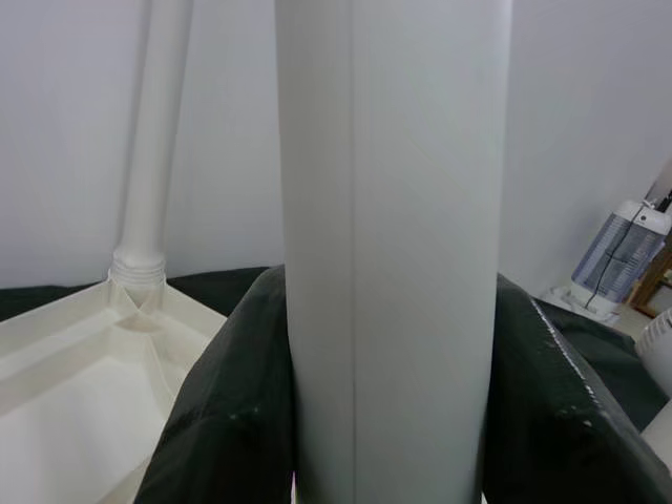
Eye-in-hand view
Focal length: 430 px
[INFO] depth to the spot at pixel (301, 207): 6 cm.
[INFO] the spot at pixel (250, 333) depth estimate: 6 cm.
[INFO] estimated 3D distance, the spot at pixel (201, 93) to the spot at pixel (250, 333): 41 cm.
[INFO] more distant of the spot at pixel (504, 347) / the spot at pixel (205, 62): The spot at pixel (205, 62).
